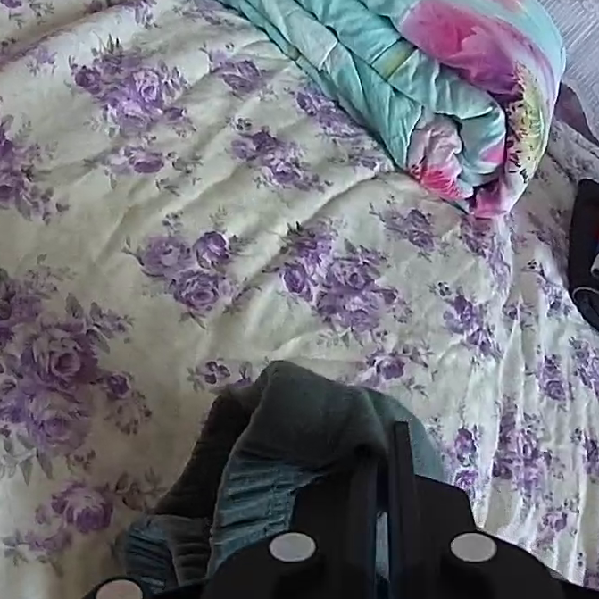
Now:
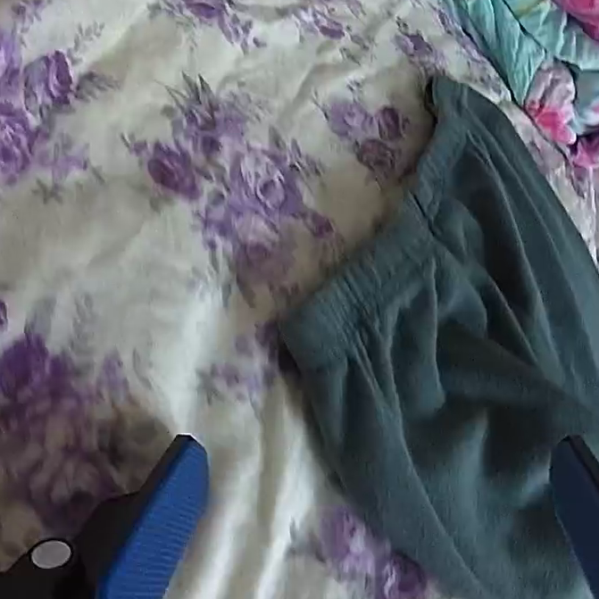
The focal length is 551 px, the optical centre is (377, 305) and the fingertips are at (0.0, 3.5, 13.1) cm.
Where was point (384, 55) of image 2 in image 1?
[212, 172]
